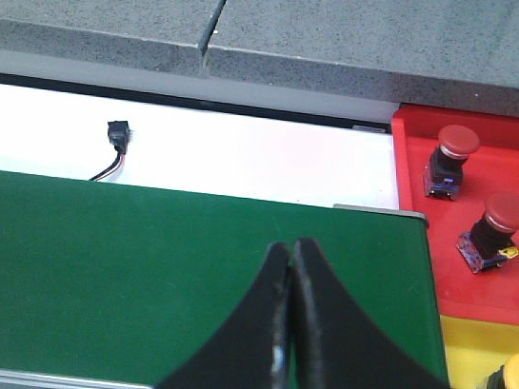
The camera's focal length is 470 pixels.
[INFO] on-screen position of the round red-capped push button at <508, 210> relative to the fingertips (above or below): Above.
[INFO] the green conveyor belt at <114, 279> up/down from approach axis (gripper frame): Down 127 millimeters.
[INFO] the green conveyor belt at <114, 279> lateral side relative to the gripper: Left.
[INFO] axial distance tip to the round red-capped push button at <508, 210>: 247 millimeters.
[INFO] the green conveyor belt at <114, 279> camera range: 326 millimeters.
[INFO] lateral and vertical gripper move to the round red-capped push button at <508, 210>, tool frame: Right 173 millimeters, down 110 millimeters.
